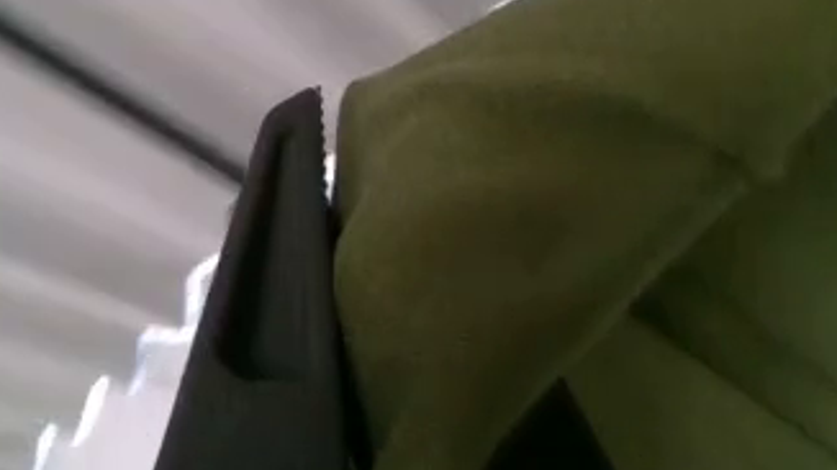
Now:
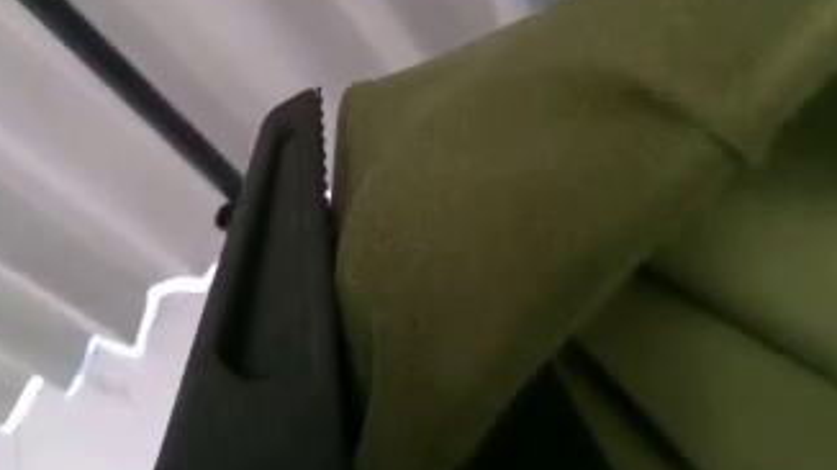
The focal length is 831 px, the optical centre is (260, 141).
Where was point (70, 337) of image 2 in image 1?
[122, 336]
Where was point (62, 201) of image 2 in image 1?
[90, 212]
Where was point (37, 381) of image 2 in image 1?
[103, 382]
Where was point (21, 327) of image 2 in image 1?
[74, 339]
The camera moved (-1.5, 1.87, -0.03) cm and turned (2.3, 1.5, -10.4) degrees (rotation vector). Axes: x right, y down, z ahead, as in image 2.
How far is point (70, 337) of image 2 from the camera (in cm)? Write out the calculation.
Match in image 1: (122, 336)
Lens distortion: small
Corrected for the turn = (122, 336) rotated by (-2.3, -1.5, 10.4) degrees = (62, 342)
Shift in x = 62 - 70 = -8 px, too small to triangulate
Depth ≈ 164.7 cm
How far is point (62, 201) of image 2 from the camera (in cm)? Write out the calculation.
Match in image 1: (90, 212)
Lens distortion: small
Corrected for the turn = (90, 212) rotated by (-2.3, -1.5, 10.4) degrees = (54, 212)
Shift in y = 212 - 201 = 11 px
Pixels from centre = 212 - 141 = 71 px
Depth = (focal length × move down - pixels from centre × move ahead) / shift = (831 × 1.87 - 71 × (-0.03)) / 11 = (1553.97 - (-2.13)) / 11 = 1556.1 / 11 = 141.5 cm
